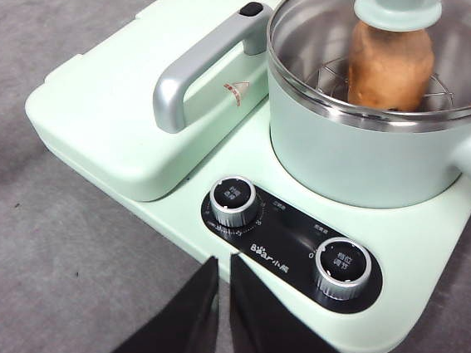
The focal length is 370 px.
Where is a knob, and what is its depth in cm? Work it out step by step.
Location: (342, 260)
Opposite edges: (343, 237), (343, 300)
Apparent size = 300 - 237 = 63 px
Physical size ≈ 3.7 cm
Distance from the camera = focal length * physical size / apparent size = 370 * 3.7 / 63 = 21.7 cm
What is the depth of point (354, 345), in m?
0.216
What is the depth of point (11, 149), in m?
0.427
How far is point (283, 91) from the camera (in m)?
0.236
